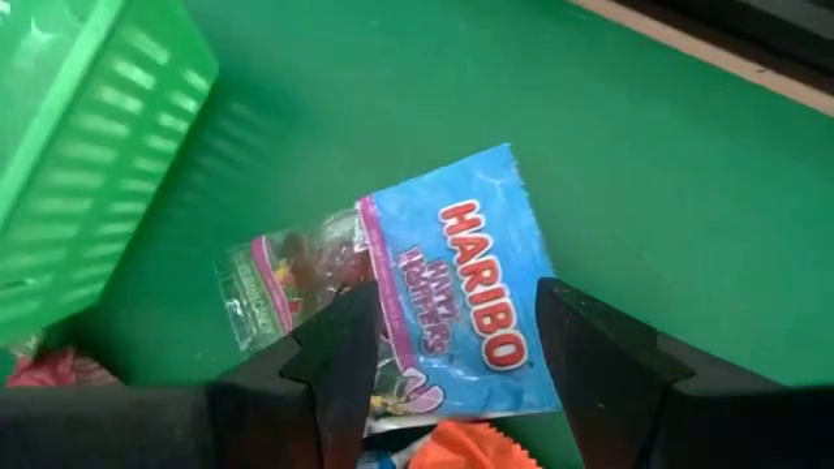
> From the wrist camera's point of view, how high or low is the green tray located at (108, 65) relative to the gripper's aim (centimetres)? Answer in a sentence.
In the wrist view, the vertical jog that puts the tool tip in line with the green tray located at (108, 65) is 5.8 cm up.
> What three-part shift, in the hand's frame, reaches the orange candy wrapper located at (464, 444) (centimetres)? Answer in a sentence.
In gripper coordinates, the offset from the fingertips to the orange candy wrapper located at (464, 444) is 0.3 cm right, 3.7 cm down and 1.0 cm back.
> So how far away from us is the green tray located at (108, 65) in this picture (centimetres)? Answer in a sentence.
Measured from the camera, the green tray located at (108, 65) is 8.7 cm away.
